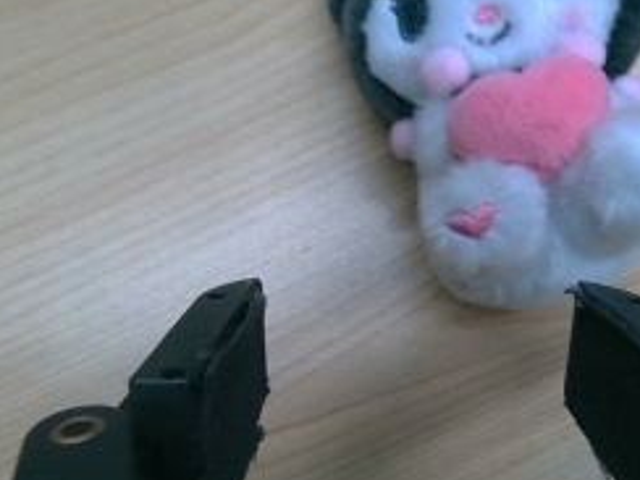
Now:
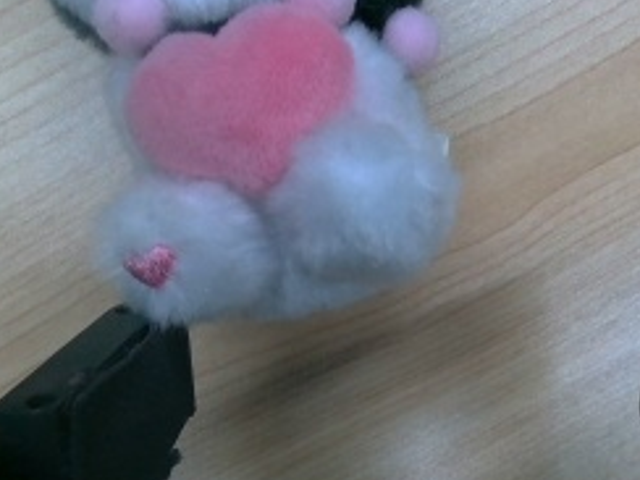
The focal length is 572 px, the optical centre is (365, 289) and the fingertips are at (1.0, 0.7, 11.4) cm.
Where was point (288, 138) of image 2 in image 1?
[581, 130]
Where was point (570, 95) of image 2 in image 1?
out of view
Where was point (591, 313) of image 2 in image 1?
out of view
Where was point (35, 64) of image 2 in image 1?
[304, 139]
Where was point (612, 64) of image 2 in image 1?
out of view
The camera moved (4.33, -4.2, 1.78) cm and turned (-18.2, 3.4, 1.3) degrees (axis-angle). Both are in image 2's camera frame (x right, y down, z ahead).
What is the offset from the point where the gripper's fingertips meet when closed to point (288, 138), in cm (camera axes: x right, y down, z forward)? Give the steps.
Match in image 1: (581, 130)
Lens distortion: small
With the camera's turn undone = (581, 130) rotated by (18.2, -3.4, -1.3) degrees = (567, -92)
Disparity in x = 567 - 288 = 279 px
Pixels from centre = 567 - 365 = 202 px
Depth = (focal length · move right - pixels from centre · move ahead) / disparity = (572 · 4.33 - 202 · 1.78) / 279 = (2476.76 - 359.56) / 279 = 2117.2 / 279 = 7.6 cm
Right of the camera = (x - centre x) · depth / focal length = (288 - 365) · 7.6 / 572 = -1.0 cm
Down from the camera = (y - centre y) · depth / focal length = (138 - 289) · 7.6 / 572 = -2.0 cm
Offset = (right, down, depth) - fingertips = (-1.0, -2.0, 7.6) - (1.0, 0.7, 11.4) = (-2.0, -2.7, -3.8) cm
Would the fingertips close on that exact spot? no
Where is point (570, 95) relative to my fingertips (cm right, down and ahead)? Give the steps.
Match in image 1: out of view, so can't triangulate
Depth ≈ 12.6 cm
Right of the camera = (x - centre x) · depth / focal length = (570 - 365) · 12.6 / 572 = 4.5 cm
Down from the camera = (y - centre y) · depth / focal length = (95 - 289) · 12.6 / 572 = -4.3 cm
Offset = (right, down, depth) - fingertips = (4.5, -4.3, 12.6) - (1.0, 0.7, 11.4) = (3.5, -5.0, 1.2) cm
Would the fingertips close on that exact spot? no
